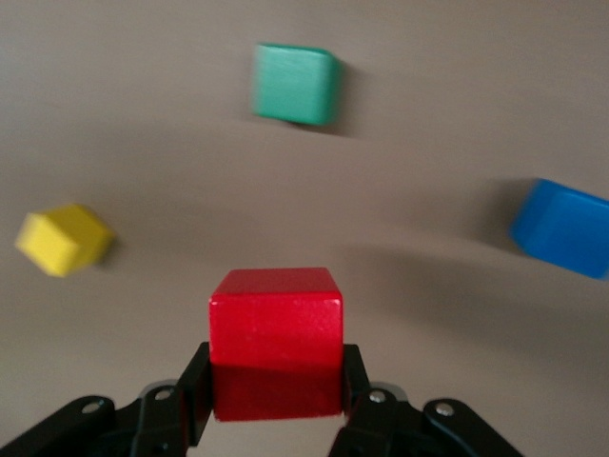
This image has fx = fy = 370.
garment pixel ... no garment visible
